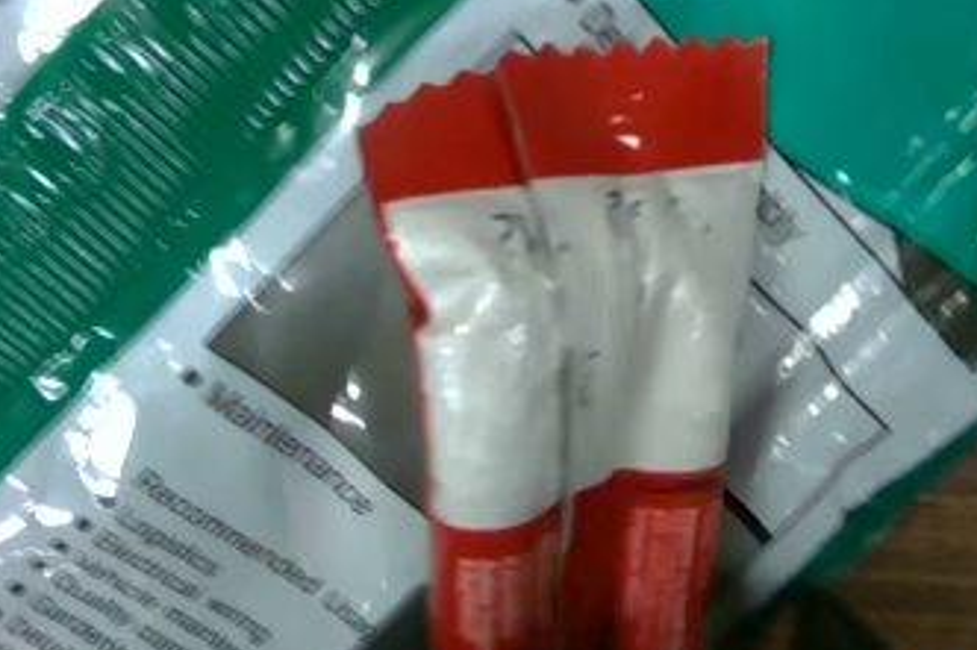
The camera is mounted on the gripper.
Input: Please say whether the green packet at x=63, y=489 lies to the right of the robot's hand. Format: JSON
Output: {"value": false}
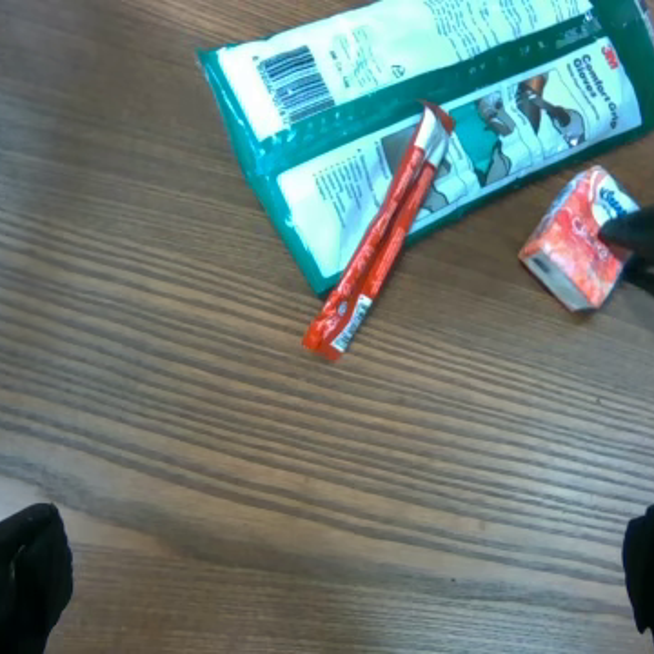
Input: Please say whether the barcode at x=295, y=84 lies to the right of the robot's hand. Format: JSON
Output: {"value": false}
